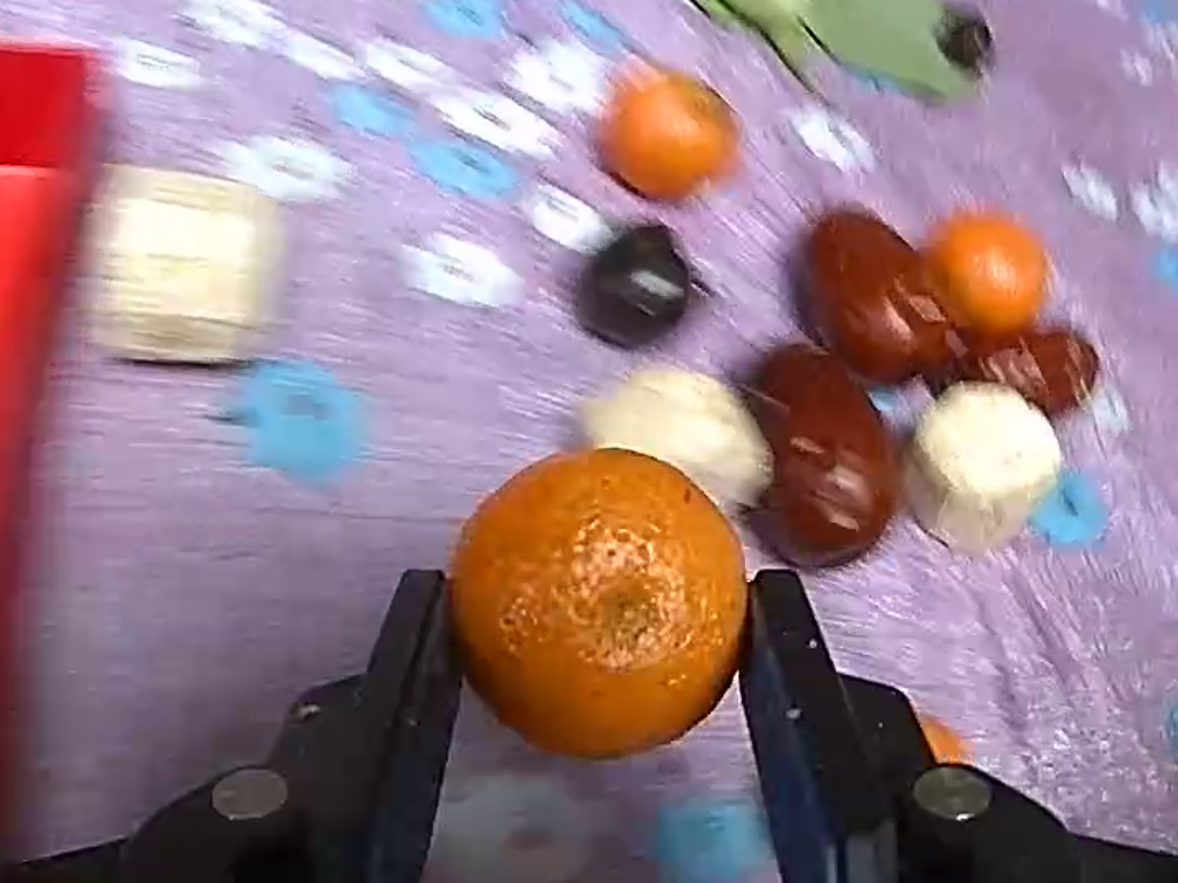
Q1. How wide should I open the fingers to get around the orange at (600, 596)?
A1. ~3.4cm

Q2. Estimate the distance from the camera to the orange at (600, 596).
A2. ~10.7cm

